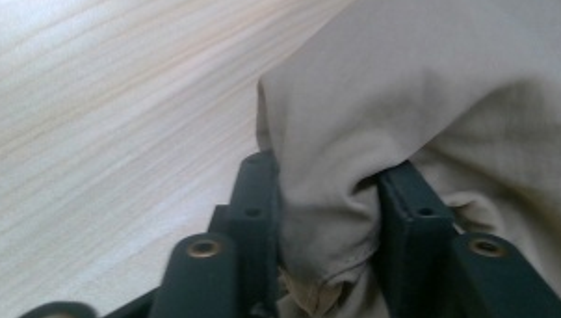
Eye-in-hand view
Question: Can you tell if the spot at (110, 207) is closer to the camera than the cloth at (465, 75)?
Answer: no

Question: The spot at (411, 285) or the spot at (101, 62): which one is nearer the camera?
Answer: the spot at (411, 285)

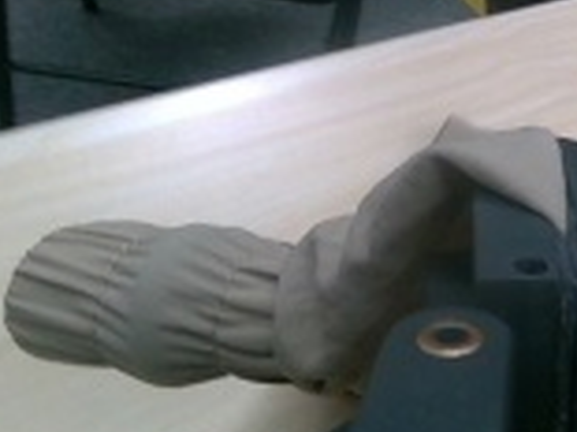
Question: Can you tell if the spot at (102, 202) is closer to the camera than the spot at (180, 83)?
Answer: yes

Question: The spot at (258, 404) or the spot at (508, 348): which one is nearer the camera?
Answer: the spot at (508, 348)

